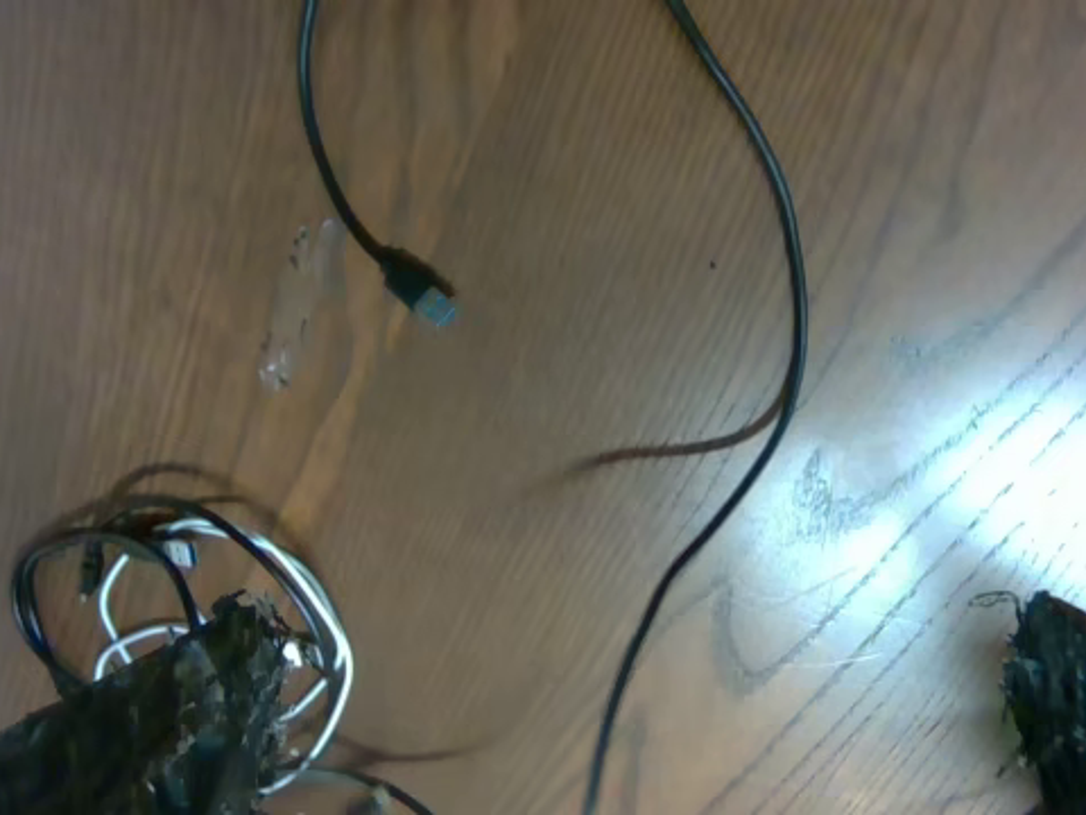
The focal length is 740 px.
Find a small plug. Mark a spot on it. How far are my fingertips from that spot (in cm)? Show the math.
Where the fingertips would meet: at (627, 674), depth ≈ 9.5 cm
Small plug: at (417, 284), depth ≈ 30.3 cm
Forward = object depth - fingertip depth = 30.3 - 9.5 = 20.8 cm
Right of the fingertips ≈ -8.7 cm
Down from the fingertips ≈ -8.5 cm
Straight-line distance = sqrt(forward^2 + right^2 + down^2) = sqrt(20.8^2 + (-8.7)^2 + (-8.5)^2) = 24.1 cm
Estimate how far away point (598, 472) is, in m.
0.322
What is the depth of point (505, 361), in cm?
31.1
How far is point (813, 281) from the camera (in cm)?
28.6
